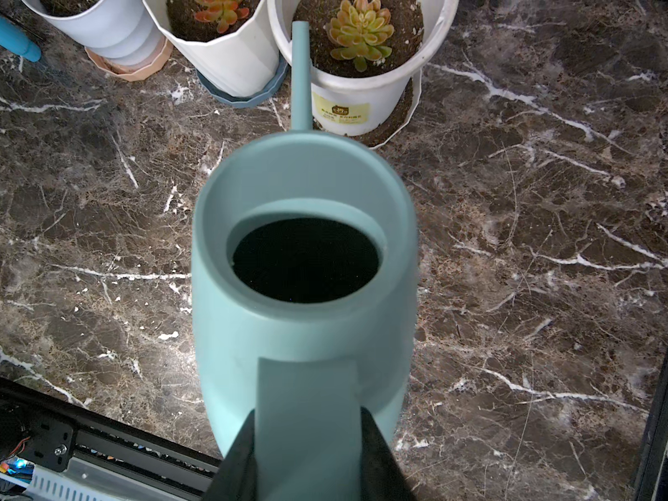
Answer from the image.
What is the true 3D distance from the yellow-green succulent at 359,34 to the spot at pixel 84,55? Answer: Approximately 426 mm
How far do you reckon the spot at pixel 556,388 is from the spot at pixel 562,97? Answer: Approximately 350 mm
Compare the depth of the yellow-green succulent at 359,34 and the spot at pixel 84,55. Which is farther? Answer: The spot at pixel 84,55
